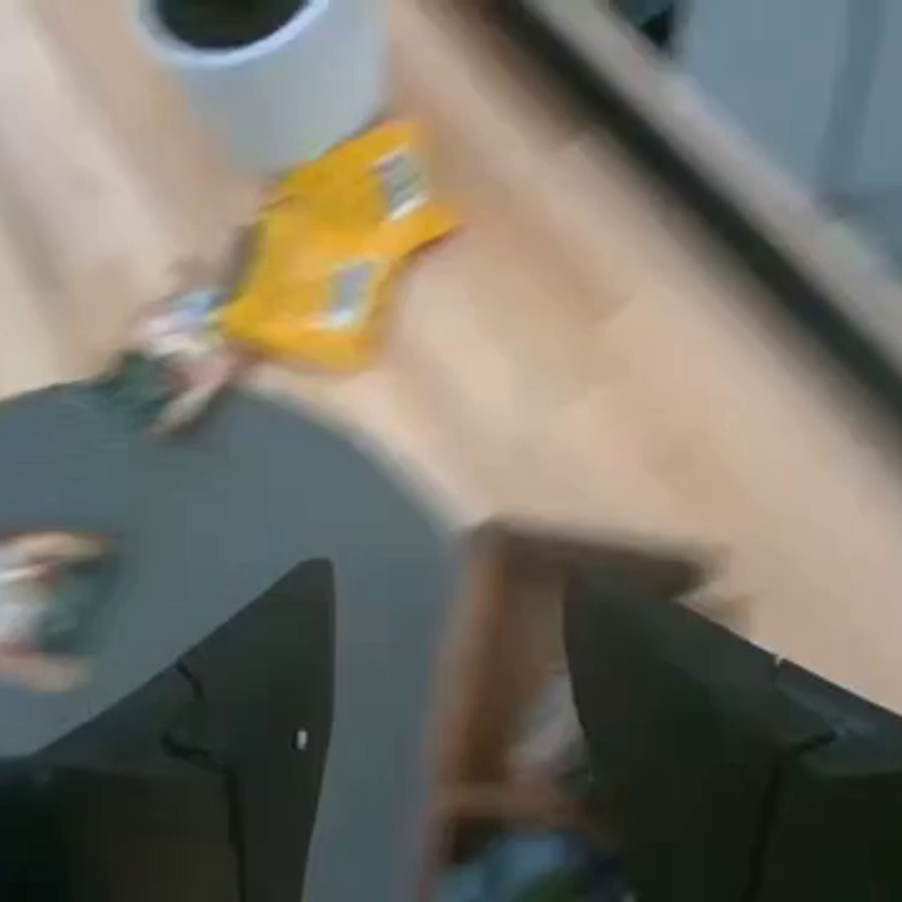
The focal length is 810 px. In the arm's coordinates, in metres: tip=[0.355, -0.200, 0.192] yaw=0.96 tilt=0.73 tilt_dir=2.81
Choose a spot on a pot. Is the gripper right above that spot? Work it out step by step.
Pot: at (264, 58)
Where the gripper would land: (539, 684)
Error right in the picture ~ -0.089 m
Error up in the picture ~ 0.235 m
Picture right, in the arm's axes = (cos(yaw), sin(yaw)) = (cos(0.96), sin(0.96)) = (0.574, 0.819)
Picture up, in the arm's axes = (-sin(yaw), cos(yaw)) = (-0.819, 0.574)
Move = error right * picture right + error up * picture up = -0.089 * (0.574, 0.819) + 0.235 * (-0.819, 0.574) = (-0.244, 0.062) m
Target = tip + move = (0.355, -0.200) + (-0.244, 0.062) = (0.111, -0.138) m
Distance to move = sqrt((-0.244)**2 + 0.062**2) = 0.252 m
Lined up (within 0.02 m)? 0.252 >= 0.02, so no
